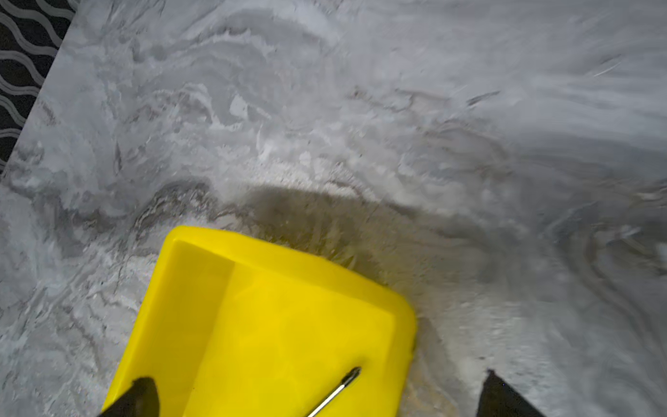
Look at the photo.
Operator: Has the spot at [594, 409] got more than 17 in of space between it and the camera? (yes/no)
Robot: no
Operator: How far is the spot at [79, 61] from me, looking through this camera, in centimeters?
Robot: I'd estimate 52.1 cm.
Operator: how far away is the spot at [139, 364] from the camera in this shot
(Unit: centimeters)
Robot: It's roughly 21.3 cm from the lens.
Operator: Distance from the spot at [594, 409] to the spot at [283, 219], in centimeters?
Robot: That's roughly 23.3 cm.
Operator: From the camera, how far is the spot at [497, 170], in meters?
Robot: Around 0.232 m.
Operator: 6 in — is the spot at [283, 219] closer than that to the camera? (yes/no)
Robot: no
